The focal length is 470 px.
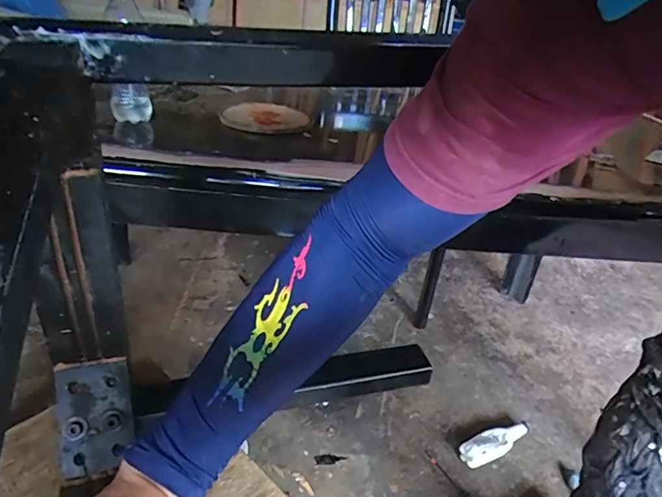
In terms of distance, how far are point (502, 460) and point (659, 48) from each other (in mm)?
1114

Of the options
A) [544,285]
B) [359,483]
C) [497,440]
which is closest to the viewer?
[359,483]

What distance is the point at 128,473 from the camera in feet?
1.05

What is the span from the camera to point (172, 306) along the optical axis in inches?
60.49

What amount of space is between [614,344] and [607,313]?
19.2cm

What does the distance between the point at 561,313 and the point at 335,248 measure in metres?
1.59

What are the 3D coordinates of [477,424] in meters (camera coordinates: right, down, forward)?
(0.373, 0.448, 1.194)

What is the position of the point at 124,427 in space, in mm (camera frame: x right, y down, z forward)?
(-201, 174, 455)

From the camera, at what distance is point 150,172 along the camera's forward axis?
588mm

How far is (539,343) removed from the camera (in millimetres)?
1513

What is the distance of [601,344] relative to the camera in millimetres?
1541

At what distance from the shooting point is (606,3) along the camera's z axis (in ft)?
0.66

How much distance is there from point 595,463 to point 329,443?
71.7 cm

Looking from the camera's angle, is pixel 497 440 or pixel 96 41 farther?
pixel 497 440

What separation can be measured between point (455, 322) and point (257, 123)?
1.09 metres

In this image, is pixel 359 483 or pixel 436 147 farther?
pixel 359 483

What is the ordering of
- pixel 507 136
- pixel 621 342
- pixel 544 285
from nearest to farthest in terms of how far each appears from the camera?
pixel 507 136 → pixel 621 342 → pixel 544 285

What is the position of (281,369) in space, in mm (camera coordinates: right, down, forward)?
(-36, 89, 344)

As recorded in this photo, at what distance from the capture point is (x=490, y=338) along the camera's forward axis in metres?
1.50

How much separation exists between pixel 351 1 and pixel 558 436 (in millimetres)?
1397

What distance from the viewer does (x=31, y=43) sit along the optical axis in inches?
10.60

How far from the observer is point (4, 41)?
0.865ft

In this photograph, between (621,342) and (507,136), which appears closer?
(507,136)
